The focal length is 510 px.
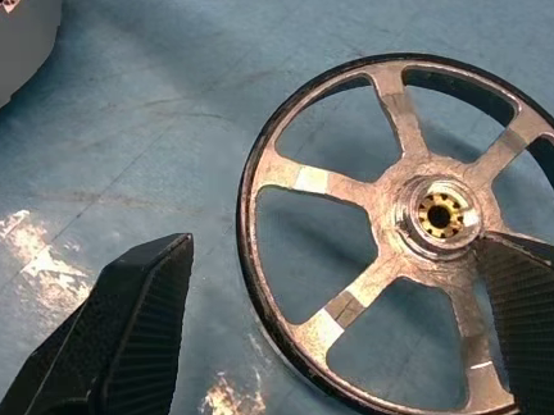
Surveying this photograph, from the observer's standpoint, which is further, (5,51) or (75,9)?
(75,9)

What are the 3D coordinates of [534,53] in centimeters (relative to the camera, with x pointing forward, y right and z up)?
(17.6, 9.1, 5.5)

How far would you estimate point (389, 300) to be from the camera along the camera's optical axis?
129 mm

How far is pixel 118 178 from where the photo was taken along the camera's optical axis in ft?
0.474

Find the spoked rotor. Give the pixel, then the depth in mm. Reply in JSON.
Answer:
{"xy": [439, 215], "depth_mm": 120}

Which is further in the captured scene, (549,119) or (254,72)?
(254,72)

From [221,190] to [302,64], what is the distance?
0.054 meters

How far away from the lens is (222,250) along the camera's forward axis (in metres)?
0.137

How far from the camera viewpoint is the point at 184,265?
0.320ft

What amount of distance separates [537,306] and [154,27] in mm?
145

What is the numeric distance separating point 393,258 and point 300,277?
0.087 feet

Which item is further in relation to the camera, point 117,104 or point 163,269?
point 117,104

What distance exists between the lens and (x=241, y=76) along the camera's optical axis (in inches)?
6.43

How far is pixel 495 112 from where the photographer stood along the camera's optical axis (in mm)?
129

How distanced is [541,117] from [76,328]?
11.0 cm

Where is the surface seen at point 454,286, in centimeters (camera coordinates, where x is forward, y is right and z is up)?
(11.7, 4.1, -1.8)

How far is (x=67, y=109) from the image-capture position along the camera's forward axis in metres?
0.154

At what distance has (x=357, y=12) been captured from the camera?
0.179 m
